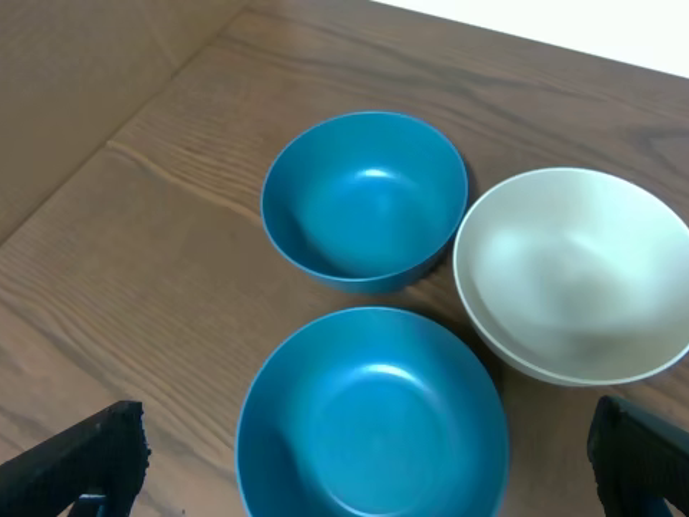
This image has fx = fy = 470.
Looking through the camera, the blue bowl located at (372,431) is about 34.1 centimeters away.
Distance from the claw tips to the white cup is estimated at 34.5 centimeters.
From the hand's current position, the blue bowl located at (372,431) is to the right.
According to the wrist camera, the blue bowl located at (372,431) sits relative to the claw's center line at 19.1 centimeters down.
